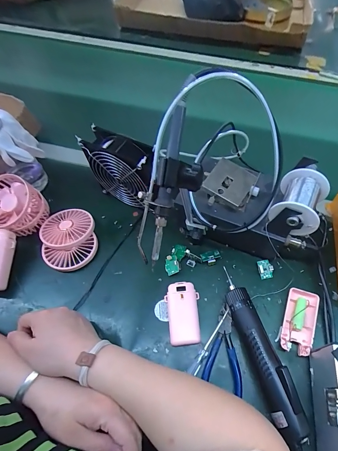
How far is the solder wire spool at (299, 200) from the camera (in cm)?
34.9
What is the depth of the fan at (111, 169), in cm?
43.8
